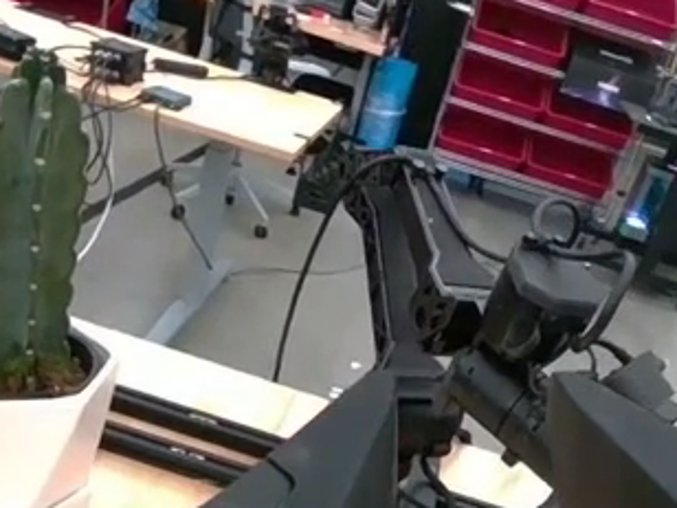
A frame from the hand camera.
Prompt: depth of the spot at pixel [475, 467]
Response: ~0.77 m

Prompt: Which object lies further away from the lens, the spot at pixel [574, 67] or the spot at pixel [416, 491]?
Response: The spot at pixel [574, 67]

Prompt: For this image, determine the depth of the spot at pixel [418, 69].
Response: ~4.43 m

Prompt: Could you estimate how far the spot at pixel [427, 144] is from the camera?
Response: ~4.50 m

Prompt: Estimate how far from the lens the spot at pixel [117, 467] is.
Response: ~0.67 m

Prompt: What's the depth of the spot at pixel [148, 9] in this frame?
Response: ~4.65 m

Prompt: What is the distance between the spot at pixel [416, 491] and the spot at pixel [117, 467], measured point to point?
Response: ~0.28 m

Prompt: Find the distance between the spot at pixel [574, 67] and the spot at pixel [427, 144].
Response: ~1.00 m

